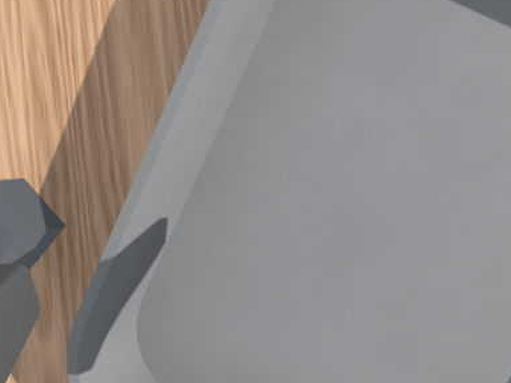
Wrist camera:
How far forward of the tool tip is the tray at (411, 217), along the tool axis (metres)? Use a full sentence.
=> Only counting the approach direction, the tray at (411, 217) is forward of the fingertip plane by 0.09 m.
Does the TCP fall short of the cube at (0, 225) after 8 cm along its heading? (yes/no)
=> yes
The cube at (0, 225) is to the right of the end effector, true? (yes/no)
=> no
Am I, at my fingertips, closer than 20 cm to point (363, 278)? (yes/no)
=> yes
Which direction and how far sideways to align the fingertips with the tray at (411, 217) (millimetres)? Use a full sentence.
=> With respect to the gripper tips, the lateral displacement of the tray at (411, 217) is 29 mm to the right.
